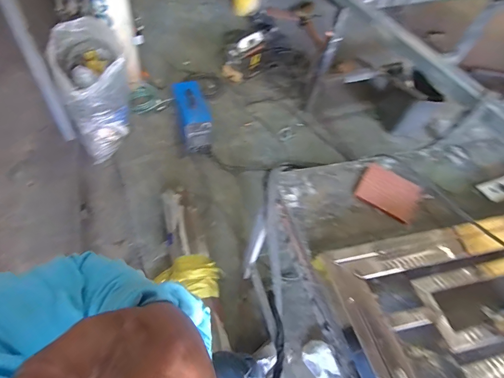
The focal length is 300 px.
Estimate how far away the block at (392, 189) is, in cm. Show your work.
Opposite edges: (359, 178), (418, 209)
True span ≈ 17.9 cm
Span in the image = √((418 − 359)² + (209 − 178)²) = 67 px
Distance = focal length × true span ÷ span in the image = 300 × 17.9 ÷ 67 = 80.1 cm
